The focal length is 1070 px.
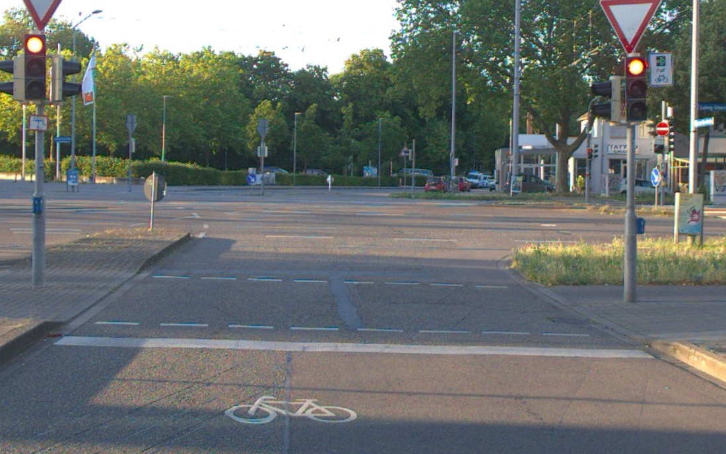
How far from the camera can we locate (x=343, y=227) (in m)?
28.4

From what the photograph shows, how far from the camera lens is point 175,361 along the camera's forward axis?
29.7 feet

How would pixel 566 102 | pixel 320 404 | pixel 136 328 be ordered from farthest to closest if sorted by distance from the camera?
pixel 566 102, pixel 136 328, pixel 320 404

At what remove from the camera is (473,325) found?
1194 cm

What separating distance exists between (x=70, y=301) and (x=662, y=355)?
682 centimetres

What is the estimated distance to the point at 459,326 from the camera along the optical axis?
1186cm

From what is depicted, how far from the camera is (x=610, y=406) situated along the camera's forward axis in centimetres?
768

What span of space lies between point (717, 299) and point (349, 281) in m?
5.20

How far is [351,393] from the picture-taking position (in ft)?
26.1

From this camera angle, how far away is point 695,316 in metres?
12.7

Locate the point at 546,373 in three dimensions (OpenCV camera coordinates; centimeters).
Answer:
(152, 116, 893)

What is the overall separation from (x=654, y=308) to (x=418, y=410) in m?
6.92

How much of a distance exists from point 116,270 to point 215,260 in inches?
107

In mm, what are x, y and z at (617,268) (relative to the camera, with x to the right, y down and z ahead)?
(4101, 637, 17273)

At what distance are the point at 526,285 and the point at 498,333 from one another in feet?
17.3

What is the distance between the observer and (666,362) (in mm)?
9668

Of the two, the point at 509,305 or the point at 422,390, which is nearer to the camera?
the point at 422,390

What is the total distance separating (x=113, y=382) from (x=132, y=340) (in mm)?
2007

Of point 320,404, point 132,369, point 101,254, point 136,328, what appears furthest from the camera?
point 101,254

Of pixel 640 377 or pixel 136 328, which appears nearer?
pixel 640 377

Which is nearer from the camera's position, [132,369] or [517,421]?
[517,421]

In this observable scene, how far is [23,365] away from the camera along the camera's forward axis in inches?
346

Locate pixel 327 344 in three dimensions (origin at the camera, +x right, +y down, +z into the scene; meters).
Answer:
(-0.34, 1.06, 10.13)
